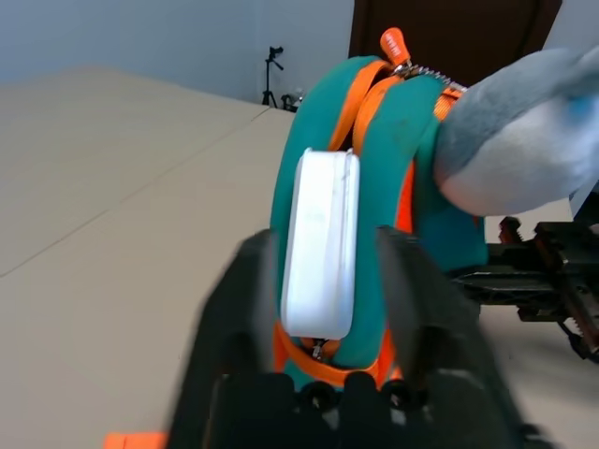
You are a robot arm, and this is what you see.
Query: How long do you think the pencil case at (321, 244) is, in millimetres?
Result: About 87 millimetres.
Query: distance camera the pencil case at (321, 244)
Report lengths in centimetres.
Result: About 15 centimetres.
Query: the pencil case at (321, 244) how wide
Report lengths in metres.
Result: About 0.03 metres.
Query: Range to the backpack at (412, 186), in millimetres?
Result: About 198 millimetres.
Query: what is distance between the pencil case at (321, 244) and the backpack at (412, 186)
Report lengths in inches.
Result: About 3 inches.
